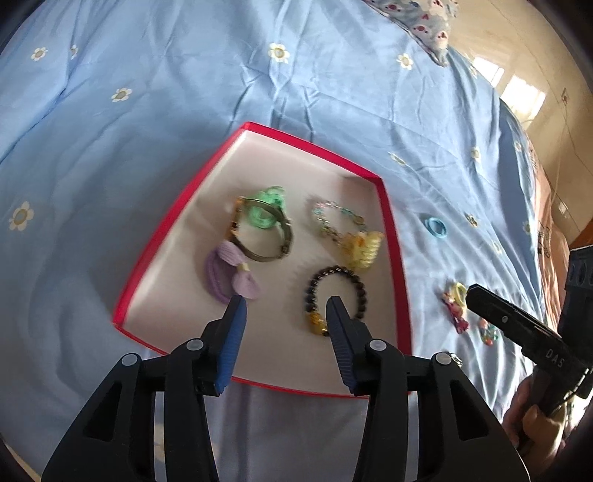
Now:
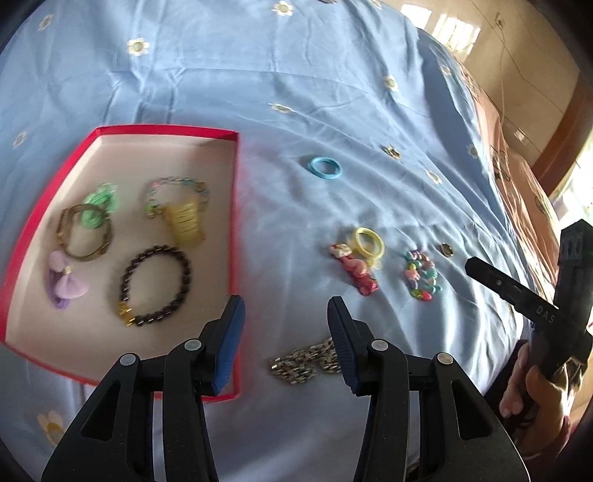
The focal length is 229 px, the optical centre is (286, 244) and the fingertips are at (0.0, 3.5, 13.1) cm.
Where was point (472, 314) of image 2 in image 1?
[511, 361]
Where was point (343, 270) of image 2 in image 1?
[450, 313]
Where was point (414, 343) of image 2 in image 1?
[483, 375]
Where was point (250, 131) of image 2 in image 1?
[384, 178]
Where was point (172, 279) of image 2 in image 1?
[349, 298]
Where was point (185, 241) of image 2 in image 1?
[360, 268]
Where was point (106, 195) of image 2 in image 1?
[276, 199]
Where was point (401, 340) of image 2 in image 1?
[477, 372]
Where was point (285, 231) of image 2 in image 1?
[418, 275]
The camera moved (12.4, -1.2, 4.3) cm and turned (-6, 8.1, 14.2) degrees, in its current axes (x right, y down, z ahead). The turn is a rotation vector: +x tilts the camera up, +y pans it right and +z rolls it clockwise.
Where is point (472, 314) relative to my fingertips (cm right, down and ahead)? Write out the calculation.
In image 1: (511, 361)
Lens distortion: too large to triangulate
Depth ≈ 19.5 cm
Right of the camera ≈ 22.2 cm
Down from the camera ≈ 8.4 cm
From the fingertips = (right, down, depth) - fingertips = (22.2, 8.4, 19.5) - (0.0, 3.5, 13.1) = (22.2, 4.9, 6.4) cm
Would the fingertips close on that exact spot? no
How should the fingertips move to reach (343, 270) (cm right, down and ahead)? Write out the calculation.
In image 1: (450, 313)
Lens distortion: too large to triangulate
Depth ≈ 20.4 cm
Right of the camera = (x - centre x) * depth / focal length = (343 - 286) * 20.4 / 229 = 5.1 cm
Down from the camera = (y - centre y) * depth / focal length = (270 - 244) * 20.4 / 229 = 2.3 cm
From the fingertips = (right, down, depth) - fingertips = (5.1, 2.3, 20.4) - (0.0, 3.5, 13.1) = (5.1, -1.2, 7.3) cm
Would the fingertips close on that exact spot? no
